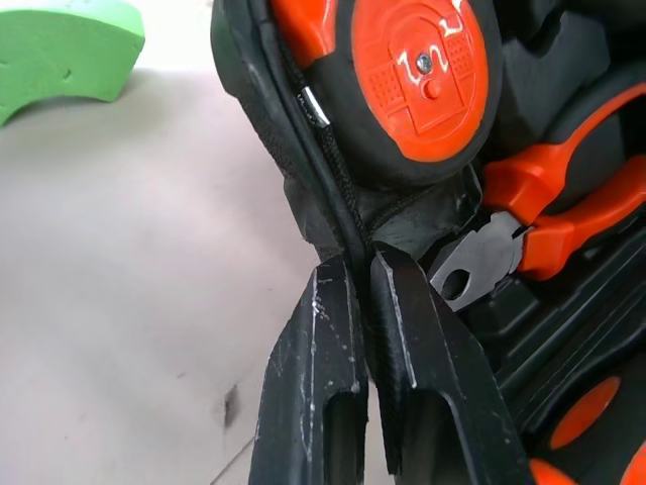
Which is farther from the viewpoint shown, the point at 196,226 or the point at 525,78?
the point at 196,226

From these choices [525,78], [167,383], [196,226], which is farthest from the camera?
[196,226]

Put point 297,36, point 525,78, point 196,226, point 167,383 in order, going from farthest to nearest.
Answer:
1. point 196,226
2. point 167,383
3. point 525,78
4. point 297,36

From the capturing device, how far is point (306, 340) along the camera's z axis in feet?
0.212

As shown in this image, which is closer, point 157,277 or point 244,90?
point 244,90

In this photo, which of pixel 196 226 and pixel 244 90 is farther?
pixel 196 226

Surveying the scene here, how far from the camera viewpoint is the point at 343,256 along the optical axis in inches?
3.51

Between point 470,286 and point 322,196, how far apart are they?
53 mm

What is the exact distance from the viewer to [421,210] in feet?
0.335

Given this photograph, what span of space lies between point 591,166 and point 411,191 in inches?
2.67

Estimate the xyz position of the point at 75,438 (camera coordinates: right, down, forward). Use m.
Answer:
(-0.077, 0.060, 0.121)

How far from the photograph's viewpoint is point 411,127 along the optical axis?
82 millimetres

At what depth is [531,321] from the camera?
115 millimetres

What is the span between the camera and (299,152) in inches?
3.03

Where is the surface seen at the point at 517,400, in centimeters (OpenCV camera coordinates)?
(5.3, 4.3, 10.7)

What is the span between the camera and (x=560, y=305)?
0.382 feet

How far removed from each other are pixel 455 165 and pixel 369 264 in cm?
2.9

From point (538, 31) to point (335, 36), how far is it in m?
0.065

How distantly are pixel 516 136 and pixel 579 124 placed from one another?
0.055 feet

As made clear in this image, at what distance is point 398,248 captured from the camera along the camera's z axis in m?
0.102

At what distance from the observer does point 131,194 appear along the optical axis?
17.8 cm

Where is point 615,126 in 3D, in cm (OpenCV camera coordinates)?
(8.6, -3.5, 11.7)

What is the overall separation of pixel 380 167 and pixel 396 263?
21 millimetres
